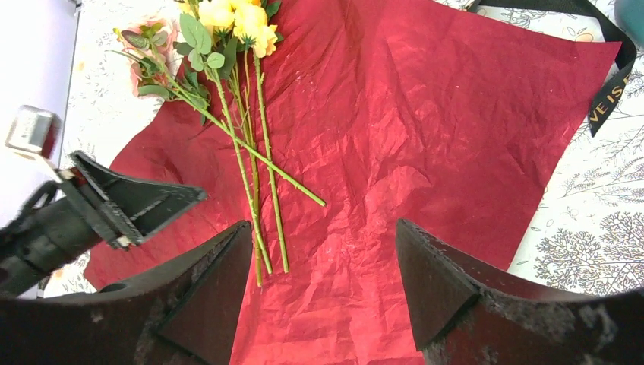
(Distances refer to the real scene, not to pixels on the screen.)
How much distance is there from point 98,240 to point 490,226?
1.223 ft

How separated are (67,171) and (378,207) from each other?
295 millimetres

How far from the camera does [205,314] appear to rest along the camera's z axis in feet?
0.302

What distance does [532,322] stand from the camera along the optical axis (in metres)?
0.051

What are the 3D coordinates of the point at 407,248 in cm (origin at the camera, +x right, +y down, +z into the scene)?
(3.2, 2.4, 12.7)

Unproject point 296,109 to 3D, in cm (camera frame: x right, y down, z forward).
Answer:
(-3.5, -9.4, 40.5)

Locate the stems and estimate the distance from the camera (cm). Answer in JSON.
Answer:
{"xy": [257, 181], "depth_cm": 42.1}

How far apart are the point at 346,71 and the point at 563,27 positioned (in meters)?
0.207

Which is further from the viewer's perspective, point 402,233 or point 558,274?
point 558,274

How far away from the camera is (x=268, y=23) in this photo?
0.445 meters

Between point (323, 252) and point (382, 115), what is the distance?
0.541 feet

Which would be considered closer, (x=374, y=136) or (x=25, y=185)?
(x=374, y=136)

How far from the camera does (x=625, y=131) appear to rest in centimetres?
26.7

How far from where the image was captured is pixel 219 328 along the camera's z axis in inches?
4.08

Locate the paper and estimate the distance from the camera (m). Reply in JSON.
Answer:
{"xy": [426, 137], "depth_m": 0.325}

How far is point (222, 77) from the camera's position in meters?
0.432

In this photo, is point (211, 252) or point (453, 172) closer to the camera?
point (211, 252)

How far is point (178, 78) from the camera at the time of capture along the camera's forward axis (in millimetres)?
513

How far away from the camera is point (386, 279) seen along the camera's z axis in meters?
0.339
